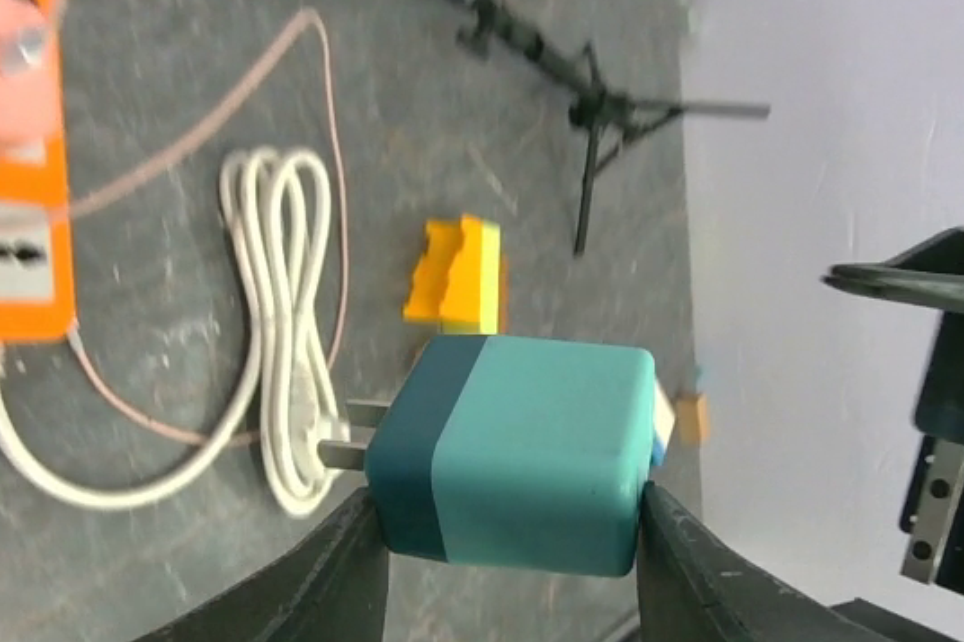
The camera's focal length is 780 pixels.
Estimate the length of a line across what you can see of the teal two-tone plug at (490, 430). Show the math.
Physical span ~ 4.1 cm
Edges: (479, 564), (498, 336)
Span in pixels = sqrt((498 - 479)**2 + (564 - 336)**2) = 229 px
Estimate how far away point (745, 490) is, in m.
0.922
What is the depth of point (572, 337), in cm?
65.7
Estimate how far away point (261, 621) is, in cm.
8.2
